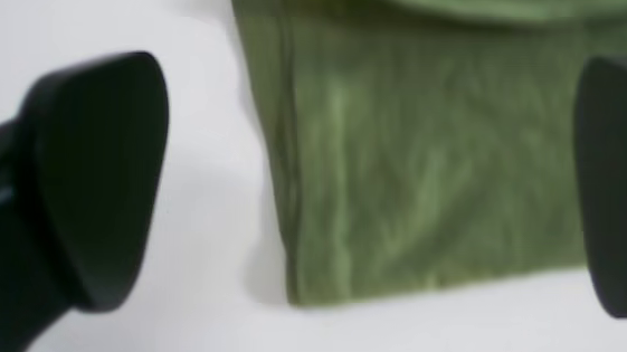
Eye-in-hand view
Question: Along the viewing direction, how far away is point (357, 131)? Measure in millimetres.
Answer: 232 millimetres

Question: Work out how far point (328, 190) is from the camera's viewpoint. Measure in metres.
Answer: 0.231 metres

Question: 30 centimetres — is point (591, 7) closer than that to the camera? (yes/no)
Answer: yes

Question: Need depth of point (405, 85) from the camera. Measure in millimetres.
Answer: 232 millimetres

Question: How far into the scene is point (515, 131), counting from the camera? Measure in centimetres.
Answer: 22.2 centimetres

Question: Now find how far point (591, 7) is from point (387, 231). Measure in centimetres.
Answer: 11.7 centimetres

